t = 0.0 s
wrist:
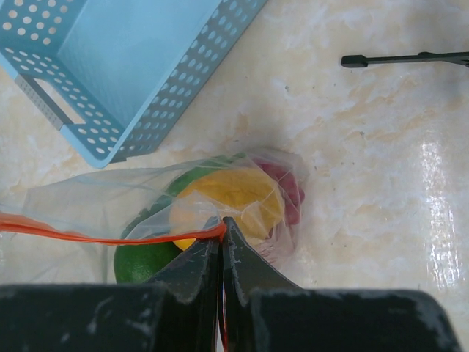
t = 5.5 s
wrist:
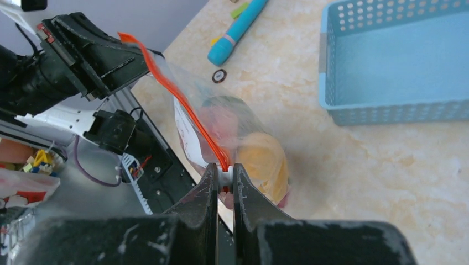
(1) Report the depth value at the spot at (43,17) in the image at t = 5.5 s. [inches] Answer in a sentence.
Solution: In camera coordinates, the spot at (43,17) in the image at t = 5.5 s has a depth of 11.0 inches.
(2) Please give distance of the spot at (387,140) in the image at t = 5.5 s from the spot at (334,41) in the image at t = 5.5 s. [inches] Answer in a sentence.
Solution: Between the spot at (387,140) in the image at t = 5.5 s and the spot at (334,41) in the image at t = 5.5 s, the distance is 8.7 inches.
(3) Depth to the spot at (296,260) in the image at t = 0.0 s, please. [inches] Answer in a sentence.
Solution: The photo places the spot at (296,260) in the image at t = 0.0 s at a depth of 12.8 inches.
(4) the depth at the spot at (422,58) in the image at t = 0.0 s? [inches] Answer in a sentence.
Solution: The camera sees the spot at (422,58) in the image at t = 0.0 s at a depth of 9.7 inches.
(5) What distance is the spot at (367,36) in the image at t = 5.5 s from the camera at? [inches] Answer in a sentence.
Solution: The spot at (367,36) in the image at t = 5.5 s appears at a camera distance of 17.5 inches.
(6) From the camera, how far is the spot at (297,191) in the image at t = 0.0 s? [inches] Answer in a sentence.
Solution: The distance from the camera to the spot at (297,191) in the image at t = 0.0 s is 12.5 inches.
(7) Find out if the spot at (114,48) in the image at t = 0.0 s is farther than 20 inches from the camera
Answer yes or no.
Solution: No
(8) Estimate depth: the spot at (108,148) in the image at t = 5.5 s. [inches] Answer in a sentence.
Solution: The depth at the spot at (108,148) in the image at t = 5.5 s is 19.1 inches.
